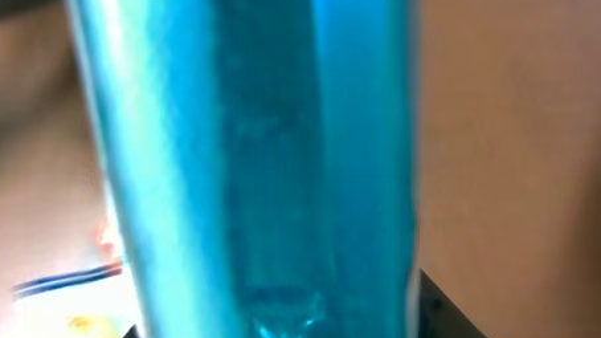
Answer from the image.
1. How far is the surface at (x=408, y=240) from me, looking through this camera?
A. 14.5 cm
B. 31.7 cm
B.
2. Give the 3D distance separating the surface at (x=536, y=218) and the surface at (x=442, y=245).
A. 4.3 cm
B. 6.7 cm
B.
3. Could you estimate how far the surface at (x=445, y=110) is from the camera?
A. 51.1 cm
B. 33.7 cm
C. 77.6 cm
B.
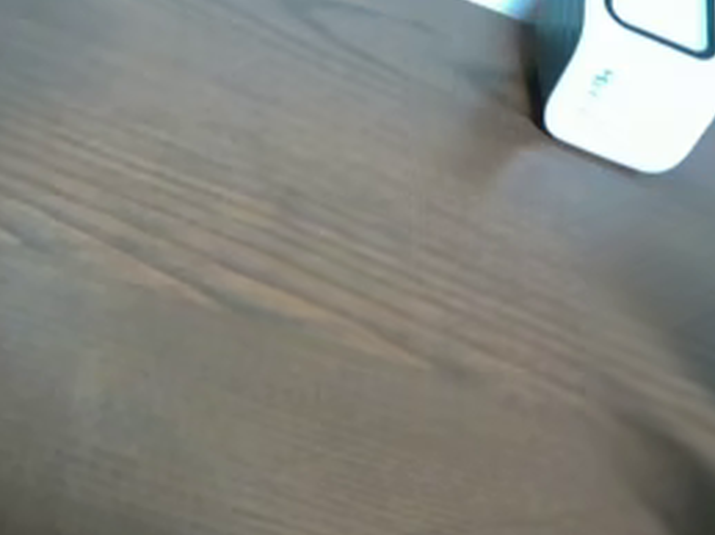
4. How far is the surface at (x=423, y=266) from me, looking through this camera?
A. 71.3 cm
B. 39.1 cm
B.
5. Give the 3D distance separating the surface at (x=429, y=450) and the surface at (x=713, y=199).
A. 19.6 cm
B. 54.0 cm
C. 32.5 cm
C.
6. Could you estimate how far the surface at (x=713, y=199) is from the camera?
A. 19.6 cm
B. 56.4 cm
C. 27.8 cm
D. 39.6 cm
B.
